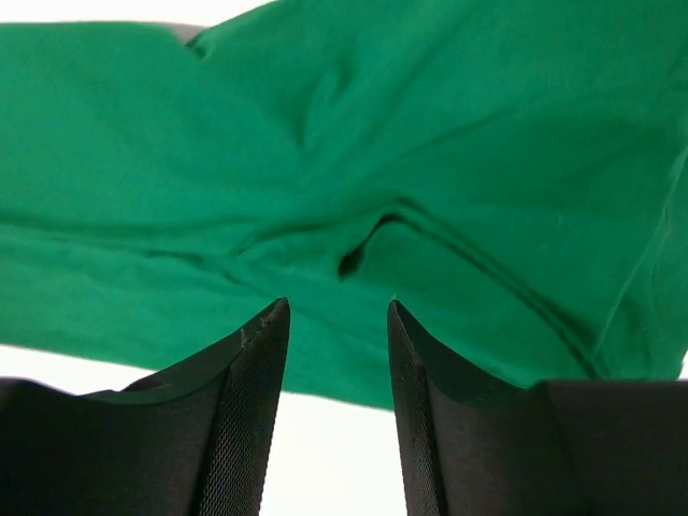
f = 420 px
In this picture, how far from the camera is the cloth at (467, 160)? A rough figure will do. Reply in plain English. -> Its depth is about 18 centimetres.
In this picture, the cloth at (467, 160) is left of the gripper or right? Reply in plain English. -> I'd say right.
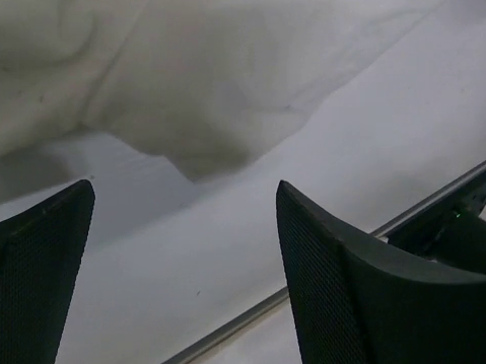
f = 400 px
In this picture, how far from the camera is the white cloth at (185, 26)? A rough figure will do. Reply in plain English. -> Its depth is about 15 centimetres.
